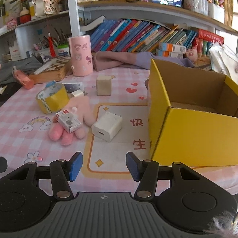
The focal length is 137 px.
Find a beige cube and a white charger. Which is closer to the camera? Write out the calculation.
Beige cube: pixel (104, 85), depth ≈ 36.9 cm
White charger: pixel (106, 126), depth ≈ 25.5 cm
Compare the depths: 25.5 < 36.9
Closer: white charger
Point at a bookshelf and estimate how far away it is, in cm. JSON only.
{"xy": [144, 36], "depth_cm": 59.1}
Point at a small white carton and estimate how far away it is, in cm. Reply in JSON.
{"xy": [69, 121], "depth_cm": 27.0}
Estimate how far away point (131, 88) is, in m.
0.416
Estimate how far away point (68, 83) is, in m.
0.401
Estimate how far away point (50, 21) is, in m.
0.734
